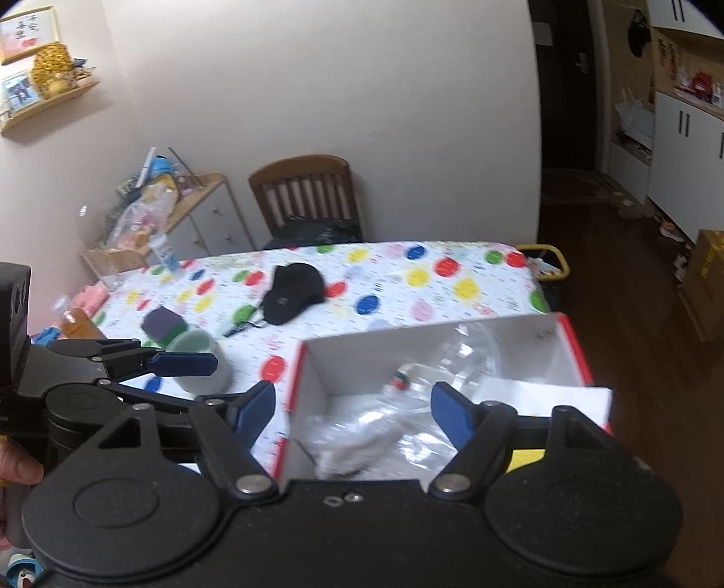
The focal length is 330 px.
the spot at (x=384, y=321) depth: 49 cm.
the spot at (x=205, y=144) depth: 119 cm.
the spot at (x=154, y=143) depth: 119 cm.
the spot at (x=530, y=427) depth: 8 cm.
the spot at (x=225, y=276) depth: 69 cm.
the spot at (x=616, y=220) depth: 174 cm.
